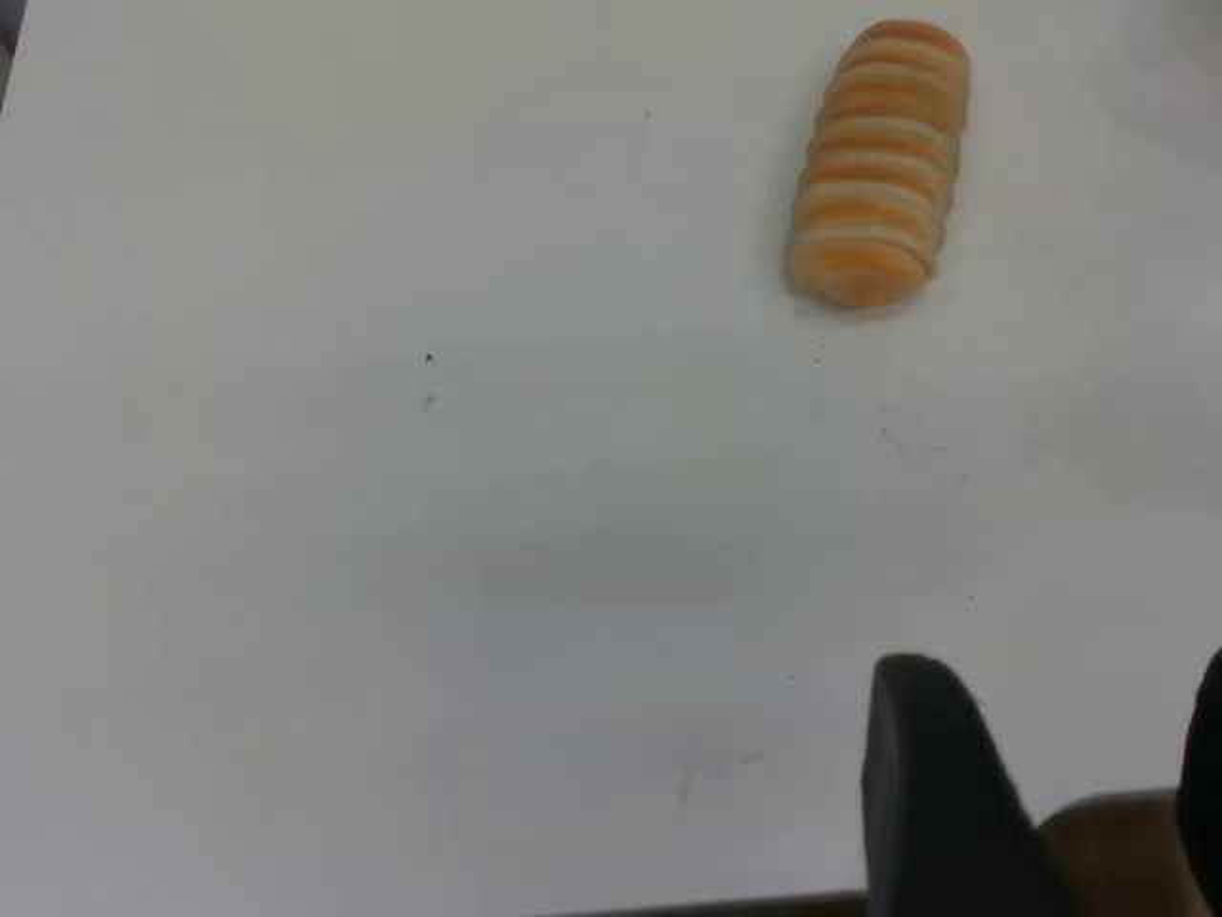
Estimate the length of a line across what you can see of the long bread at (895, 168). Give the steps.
Actual size ≈ 6.3 cm
Opposite edges: (808, 150), (955, 181)
Size in the image = √((955 − 808)² + (181 − 150)²) = 150 px
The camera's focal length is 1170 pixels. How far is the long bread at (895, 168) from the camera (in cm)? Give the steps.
Distance = focal length × actual size / size in the image = 1170 × 6.3 / 150 = 49.1 cm
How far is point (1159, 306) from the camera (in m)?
0.495
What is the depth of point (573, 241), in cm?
52.5
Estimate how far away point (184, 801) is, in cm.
42.3
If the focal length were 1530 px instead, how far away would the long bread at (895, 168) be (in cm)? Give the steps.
Distance = focal length × actual size / size in the image = 1530 × 6.3 / 150 = 64.3 cm
